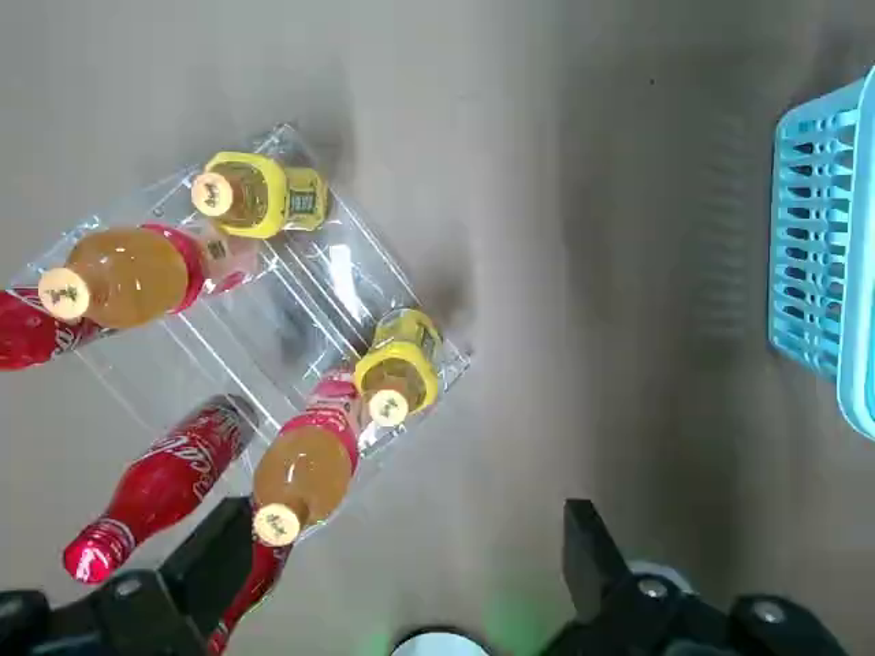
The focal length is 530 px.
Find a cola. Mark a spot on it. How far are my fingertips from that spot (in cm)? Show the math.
Where the fingertips would meet: pixel (411, 507), depth ≈ 15.6 cm
Cola: pixel (164, 481), depth ≈ 33.4 cm
Forward = object depth - fingertip depth = 33.4 - 15.6 = 17.8 cm
Right of the fingertips ≈ -16.6 cm
Down from the fingertips ≈ 4.2 cm
Distance = √(forward² + right² + down²) = √(17.8² + (-16.6)² + 4.2²) = 24.7 cm
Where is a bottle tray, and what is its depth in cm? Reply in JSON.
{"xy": [316, 294], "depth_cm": 58.3}
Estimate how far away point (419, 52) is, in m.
0.52
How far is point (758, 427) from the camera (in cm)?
61.0
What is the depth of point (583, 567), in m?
0.12
